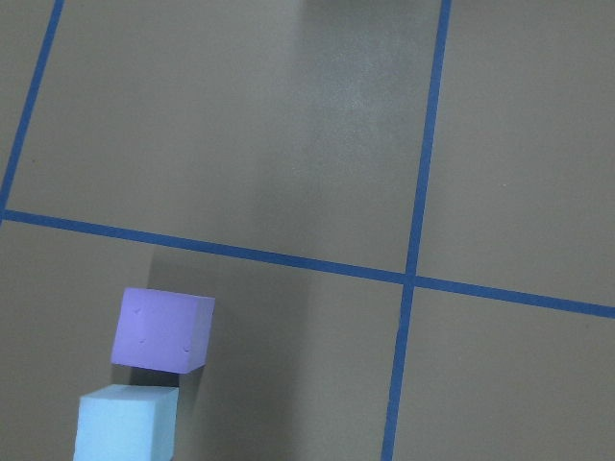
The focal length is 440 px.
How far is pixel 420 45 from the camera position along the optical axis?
1.478 ft

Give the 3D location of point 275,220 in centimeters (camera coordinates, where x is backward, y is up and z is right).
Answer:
(-42.5, 0.8, -3.1)

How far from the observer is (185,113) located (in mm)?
445

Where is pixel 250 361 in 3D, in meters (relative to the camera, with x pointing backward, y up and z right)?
(-0.405, -0.121, -0.052)

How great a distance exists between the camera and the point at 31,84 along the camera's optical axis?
454 mm

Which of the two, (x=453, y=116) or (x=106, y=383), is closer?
(x=106, y=383)

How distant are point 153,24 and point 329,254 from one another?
30.1cm

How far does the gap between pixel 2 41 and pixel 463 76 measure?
47.9 cm

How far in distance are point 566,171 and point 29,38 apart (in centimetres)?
56.0

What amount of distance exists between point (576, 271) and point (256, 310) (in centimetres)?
29.9

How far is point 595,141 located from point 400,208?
0.662 feet

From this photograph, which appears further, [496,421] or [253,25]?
[253,25]

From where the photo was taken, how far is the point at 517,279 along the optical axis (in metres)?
0.410

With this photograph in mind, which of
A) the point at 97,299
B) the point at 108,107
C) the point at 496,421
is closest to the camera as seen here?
the point at 496,421

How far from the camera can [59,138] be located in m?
0.444

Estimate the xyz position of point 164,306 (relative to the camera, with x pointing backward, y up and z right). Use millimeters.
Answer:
(-355, -63, -114)

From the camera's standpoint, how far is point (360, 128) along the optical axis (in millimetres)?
438

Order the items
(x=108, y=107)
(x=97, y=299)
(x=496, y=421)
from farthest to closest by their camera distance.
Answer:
(x=108, y=107), (x=97, y=299), (x=496, y=421)

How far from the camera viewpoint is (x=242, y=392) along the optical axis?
1.314 feet

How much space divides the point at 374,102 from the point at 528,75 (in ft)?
0.515

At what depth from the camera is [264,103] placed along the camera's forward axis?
445 millimetres

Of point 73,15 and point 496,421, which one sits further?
point 73,15

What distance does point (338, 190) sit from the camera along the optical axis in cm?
42.8
